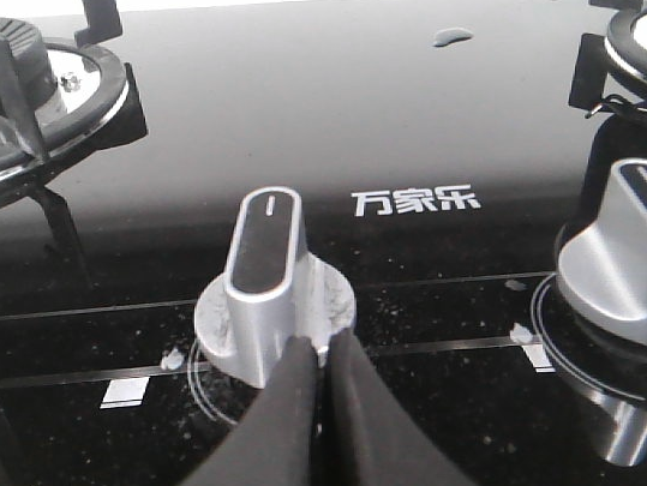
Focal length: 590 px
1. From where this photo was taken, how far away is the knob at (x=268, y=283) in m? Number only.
0.131
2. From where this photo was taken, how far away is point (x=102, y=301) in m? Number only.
0.191
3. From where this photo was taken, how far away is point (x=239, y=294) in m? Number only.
0.129
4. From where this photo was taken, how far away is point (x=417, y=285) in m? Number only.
0.189
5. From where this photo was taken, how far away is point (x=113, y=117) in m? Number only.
0.296
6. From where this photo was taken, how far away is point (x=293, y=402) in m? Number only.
0.079
